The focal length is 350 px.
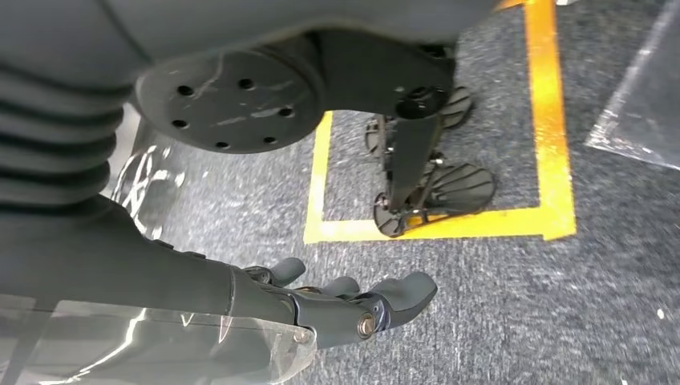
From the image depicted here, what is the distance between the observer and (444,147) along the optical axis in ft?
2.279

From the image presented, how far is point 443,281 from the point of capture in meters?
0.627

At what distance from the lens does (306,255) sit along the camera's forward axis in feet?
2.743
